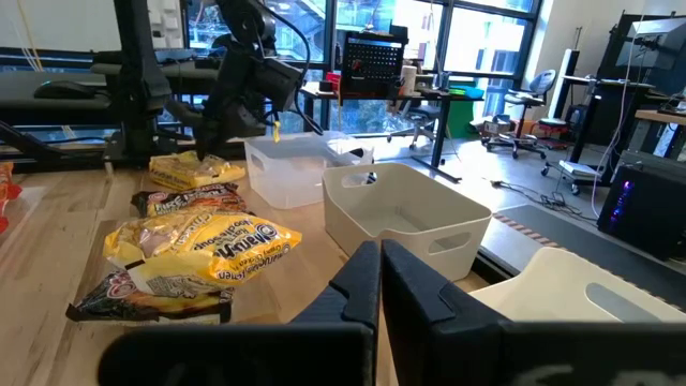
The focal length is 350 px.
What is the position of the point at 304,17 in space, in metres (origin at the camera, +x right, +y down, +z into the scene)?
(-0.443, -1.802, 3.519)

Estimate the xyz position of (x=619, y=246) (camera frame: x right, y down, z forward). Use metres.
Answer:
(1.868, 0.353, 2.377)

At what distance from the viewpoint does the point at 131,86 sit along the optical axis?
23.35 inches

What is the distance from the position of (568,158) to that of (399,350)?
4.56 meters

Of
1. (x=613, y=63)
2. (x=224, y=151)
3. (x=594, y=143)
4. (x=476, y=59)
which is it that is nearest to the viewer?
(x=224, y=151)

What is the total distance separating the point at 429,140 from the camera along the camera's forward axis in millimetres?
4409

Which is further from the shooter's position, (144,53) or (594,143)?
(594,143)

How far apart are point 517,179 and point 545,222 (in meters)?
1.00

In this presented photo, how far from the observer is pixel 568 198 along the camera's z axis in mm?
3121

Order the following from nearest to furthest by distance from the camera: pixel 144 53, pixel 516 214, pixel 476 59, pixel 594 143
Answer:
pixel 144 53 → pixel 516 214 → pixel 594 143 → pixel 476 59

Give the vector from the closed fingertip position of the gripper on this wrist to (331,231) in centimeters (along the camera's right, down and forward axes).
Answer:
(-3.3, 3.0, 35.5)

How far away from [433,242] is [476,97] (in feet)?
10.20

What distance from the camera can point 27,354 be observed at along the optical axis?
266 mm

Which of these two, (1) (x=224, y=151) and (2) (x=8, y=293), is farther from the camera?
(1) (x=224, y=151)

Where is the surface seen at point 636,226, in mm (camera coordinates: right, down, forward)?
(2040, 226, 2439)

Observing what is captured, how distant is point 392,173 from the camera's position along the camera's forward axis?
20.45 inches

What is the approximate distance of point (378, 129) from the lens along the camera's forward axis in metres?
4.13

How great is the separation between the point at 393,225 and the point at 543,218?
2.65 meters

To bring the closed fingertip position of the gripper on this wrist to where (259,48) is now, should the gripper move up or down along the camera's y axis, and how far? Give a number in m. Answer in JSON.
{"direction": "up", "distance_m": 0.247}

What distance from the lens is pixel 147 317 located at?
274 mm

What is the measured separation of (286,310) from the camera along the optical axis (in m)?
0.33

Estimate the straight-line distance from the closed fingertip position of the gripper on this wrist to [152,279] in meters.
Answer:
0.23

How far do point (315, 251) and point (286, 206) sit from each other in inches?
4.68

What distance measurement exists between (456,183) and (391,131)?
1.25m

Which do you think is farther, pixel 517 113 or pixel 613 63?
pixel 517 113

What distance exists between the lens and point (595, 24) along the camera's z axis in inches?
168.91

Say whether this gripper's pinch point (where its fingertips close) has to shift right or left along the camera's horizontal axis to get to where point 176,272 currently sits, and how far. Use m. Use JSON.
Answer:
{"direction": "left", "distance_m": 0.141}
